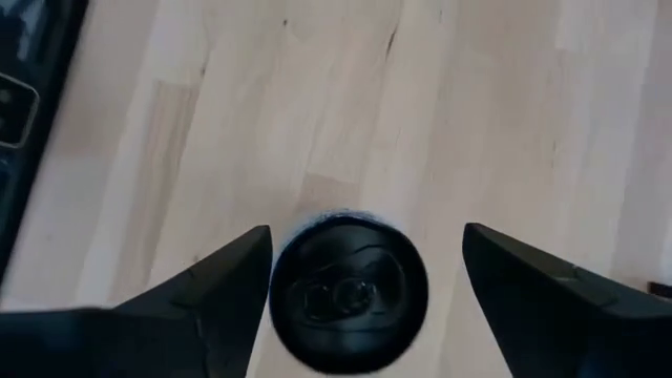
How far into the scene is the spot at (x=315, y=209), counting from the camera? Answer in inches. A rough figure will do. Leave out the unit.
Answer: 11
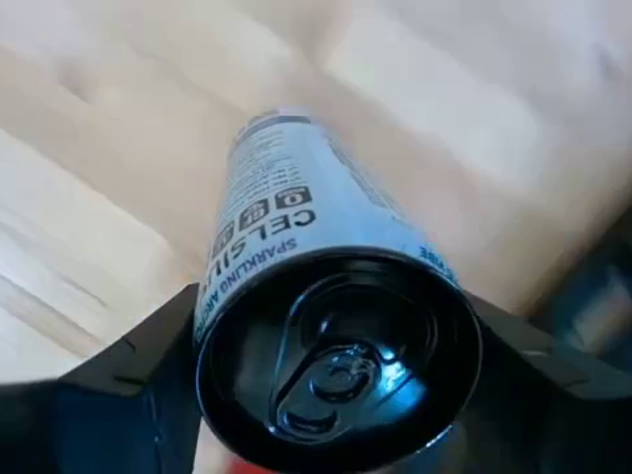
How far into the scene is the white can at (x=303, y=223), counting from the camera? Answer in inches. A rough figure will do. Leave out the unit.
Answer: 3
